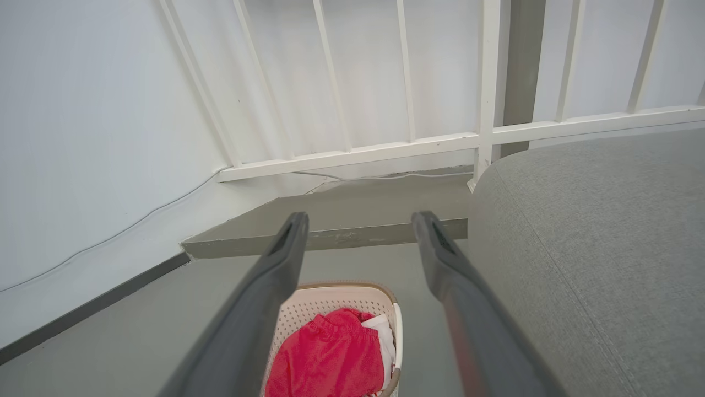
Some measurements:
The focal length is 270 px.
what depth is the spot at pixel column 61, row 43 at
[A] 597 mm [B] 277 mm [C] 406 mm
A
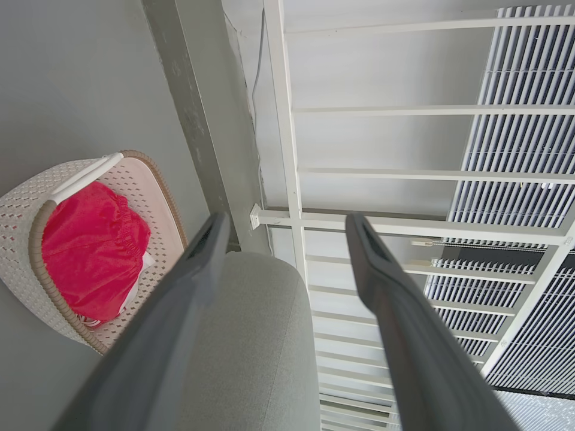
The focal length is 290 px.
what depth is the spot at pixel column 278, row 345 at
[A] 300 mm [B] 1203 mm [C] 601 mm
C
